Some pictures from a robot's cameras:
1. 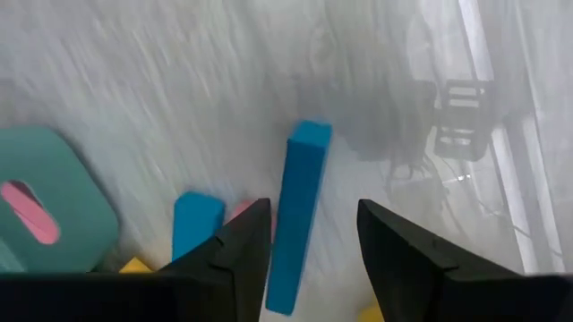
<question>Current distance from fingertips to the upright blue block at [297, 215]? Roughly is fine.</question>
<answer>17 millimetres, roughly.</answer>
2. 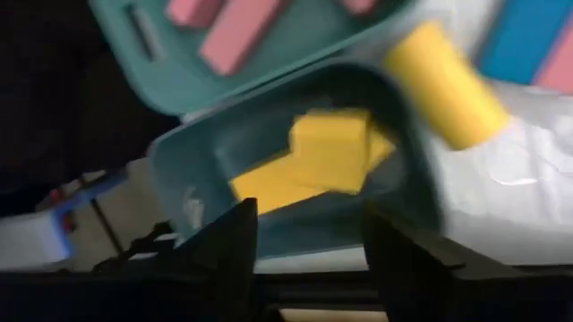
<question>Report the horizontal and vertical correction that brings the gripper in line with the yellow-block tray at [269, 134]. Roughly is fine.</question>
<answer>Move 23 millimetres left and 1 millimetre up to align with the yellow-block tray at [269, 134].</answer>
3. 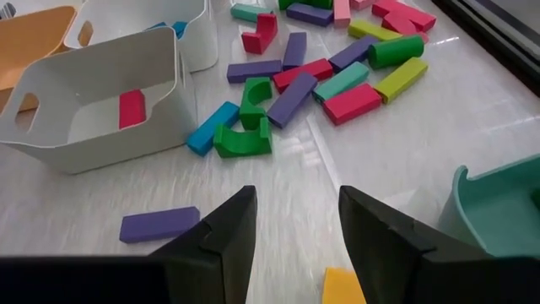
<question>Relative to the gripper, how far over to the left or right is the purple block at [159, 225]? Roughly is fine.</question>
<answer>Roughly 117 millimetres left for the purple block at [159, 225].</answer>
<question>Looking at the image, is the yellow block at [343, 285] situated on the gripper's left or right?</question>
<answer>It's right for the yellow block at [343, 285].</answer>
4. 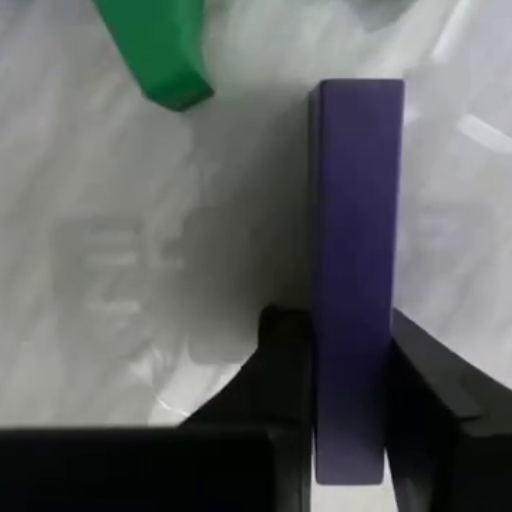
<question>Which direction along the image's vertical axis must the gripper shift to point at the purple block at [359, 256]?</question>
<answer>Move the hand up.</answer>
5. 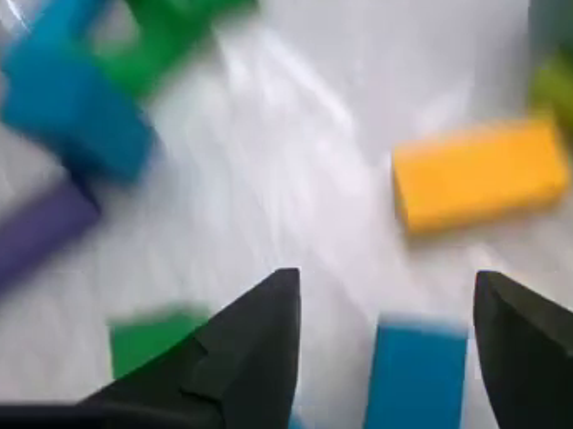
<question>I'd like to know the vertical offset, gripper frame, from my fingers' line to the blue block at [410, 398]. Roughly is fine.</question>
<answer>Shift 65 millimetres down to line up.</answer>
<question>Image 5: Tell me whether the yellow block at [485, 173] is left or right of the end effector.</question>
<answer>From what I can see, right.</answer>
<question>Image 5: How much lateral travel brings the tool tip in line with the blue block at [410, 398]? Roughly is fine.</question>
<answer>I'd say 12 millimetres right.</answer>
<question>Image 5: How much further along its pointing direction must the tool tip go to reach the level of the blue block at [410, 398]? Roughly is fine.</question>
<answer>Something like 45 millimetres.</answer>
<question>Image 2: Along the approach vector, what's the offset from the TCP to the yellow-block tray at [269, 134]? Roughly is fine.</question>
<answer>That'd be 100 millimetres.</answer>
